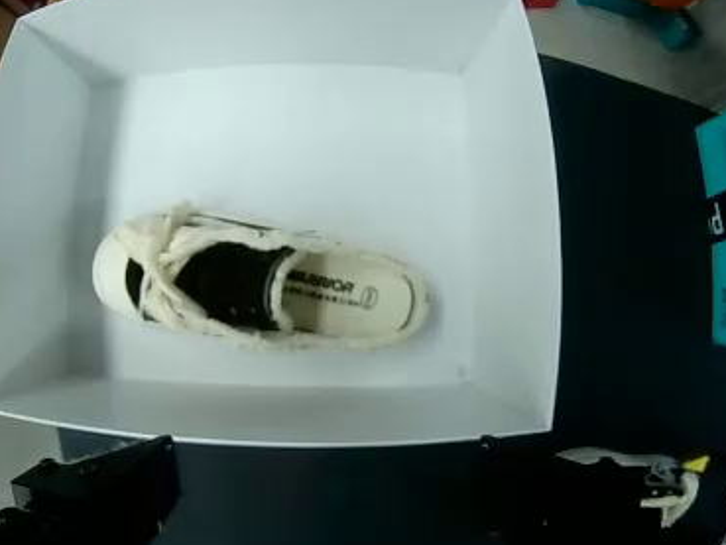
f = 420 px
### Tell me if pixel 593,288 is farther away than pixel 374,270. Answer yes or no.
yes

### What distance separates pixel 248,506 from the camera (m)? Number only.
0.323

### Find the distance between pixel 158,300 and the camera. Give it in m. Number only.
0.259

